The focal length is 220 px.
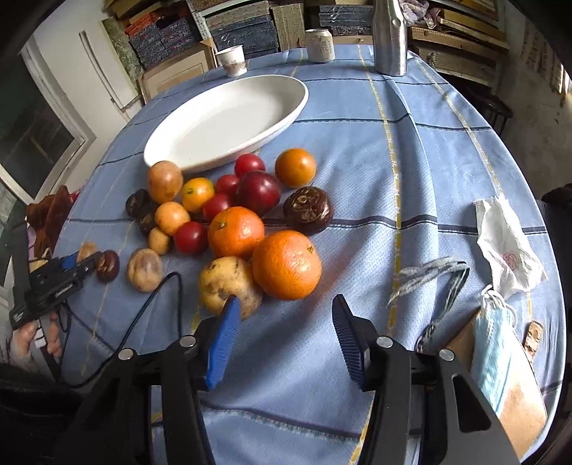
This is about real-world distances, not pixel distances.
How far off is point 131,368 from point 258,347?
0.337 ft

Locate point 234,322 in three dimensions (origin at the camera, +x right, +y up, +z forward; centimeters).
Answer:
(-2.5, -3.8, 9.9)

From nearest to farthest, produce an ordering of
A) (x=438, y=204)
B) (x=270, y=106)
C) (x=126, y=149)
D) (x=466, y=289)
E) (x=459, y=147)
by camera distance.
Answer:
1. (x=466, y=289)
2. (x=438, y=204)
3. (x=459, y=147)
4. (x=270, y=106)
5. (x=126, y=149)

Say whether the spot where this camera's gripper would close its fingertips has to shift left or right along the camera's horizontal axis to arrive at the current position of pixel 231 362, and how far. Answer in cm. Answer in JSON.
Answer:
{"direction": "left", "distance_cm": 4.3}

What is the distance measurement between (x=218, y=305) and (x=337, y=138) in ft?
0.709

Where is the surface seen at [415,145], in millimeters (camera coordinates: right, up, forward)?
(138, 106, 190)

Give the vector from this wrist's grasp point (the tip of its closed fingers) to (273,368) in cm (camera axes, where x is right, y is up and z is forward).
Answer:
(-1.0, -4.6, 0.1)

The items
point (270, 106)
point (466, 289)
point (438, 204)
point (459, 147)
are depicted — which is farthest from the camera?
point (270, 106)

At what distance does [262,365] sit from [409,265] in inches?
4.96

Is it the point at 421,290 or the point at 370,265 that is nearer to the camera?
the point at 421,290

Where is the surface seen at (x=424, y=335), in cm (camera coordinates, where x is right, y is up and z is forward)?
(9.2, -6.2, 11.8)

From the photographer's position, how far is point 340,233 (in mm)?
176

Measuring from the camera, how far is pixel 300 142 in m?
0.240

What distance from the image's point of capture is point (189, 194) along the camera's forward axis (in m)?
0.191

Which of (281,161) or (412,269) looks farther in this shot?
(281,161)

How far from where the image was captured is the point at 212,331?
3.21 inches

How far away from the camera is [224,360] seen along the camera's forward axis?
76 millimetres

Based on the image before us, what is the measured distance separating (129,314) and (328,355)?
20.1 cm

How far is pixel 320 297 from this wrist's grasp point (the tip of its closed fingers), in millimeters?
30

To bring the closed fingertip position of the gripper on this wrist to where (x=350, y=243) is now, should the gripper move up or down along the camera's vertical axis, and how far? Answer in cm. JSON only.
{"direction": "up", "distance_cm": 3.7}

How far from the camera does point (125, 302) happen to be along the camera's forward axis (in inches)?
7.42

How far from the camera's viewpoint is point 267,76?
0.990 feet

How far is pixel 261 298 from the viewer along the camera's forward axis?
147 millimetres

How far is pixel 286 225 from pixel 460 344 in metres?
0.167

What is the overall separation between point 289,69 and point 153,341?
1.836ft

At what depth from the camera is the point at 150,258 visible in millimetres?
174

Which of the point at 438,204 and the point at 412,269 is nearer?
the point at 412,269
